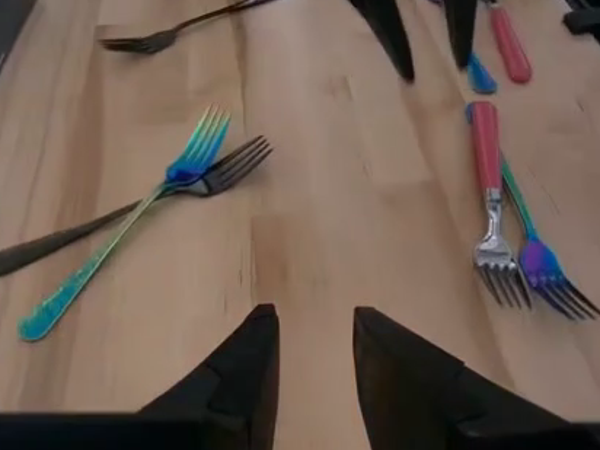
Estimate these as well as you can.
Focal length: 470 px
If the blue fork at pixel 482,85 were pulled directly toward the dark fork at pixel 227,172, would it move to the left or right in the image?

left

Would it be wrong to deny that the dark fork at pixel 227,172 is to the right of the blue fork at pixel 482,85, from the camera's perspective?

no

